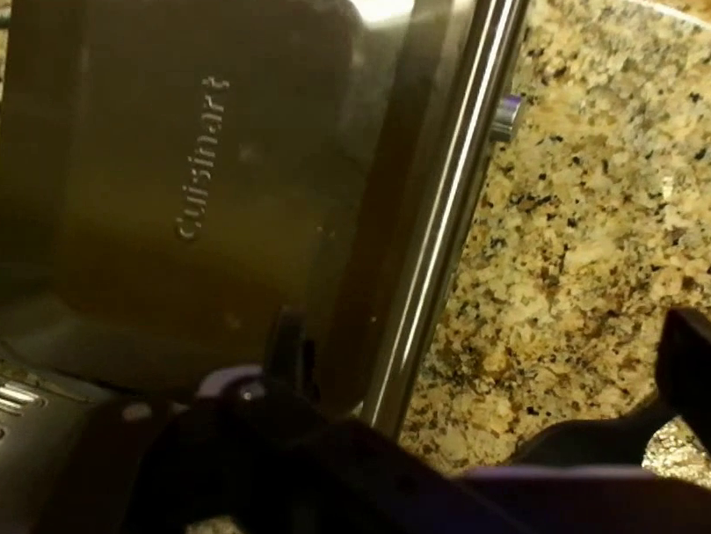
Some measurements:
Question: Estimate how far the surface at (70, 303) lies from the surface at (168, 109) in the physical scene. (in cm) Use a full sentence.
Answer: The distance separating the surface at (168, 109) and the surface at (70, 303) is roughly 12.9 cm.

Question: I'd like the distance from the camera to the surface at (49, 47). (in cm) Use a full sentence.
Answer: The range from the camera to the surface at (49, 47) is 33.1 cm.

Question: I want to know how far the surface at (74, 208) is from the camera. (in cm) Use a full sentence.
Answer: From the viewpoint of this photo, the surface at (74, 208) is 35.5 cm away.

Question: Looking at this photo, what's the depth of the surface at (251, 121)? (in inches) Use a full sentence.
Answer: The camera sees the surface at (251, 121) at a depth of 13.1 in.

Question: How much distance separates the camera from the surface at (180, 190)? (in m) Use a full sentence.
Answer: In this image, the depth of the surface at (180, 190) is roughly 0.347 m.

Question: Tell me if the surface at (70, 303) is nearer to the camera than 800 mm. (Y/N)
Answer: Y

